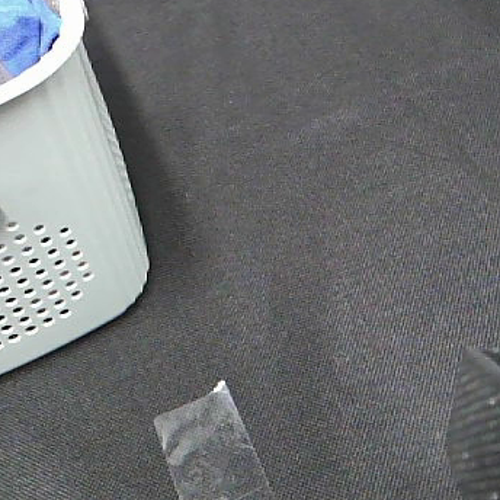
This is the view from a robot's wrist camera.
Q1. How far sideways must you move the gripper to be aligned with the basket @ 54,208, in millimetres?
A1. Left by 69mm.

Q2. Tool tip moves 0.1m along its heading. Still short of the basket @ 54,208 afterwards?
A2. Yes.

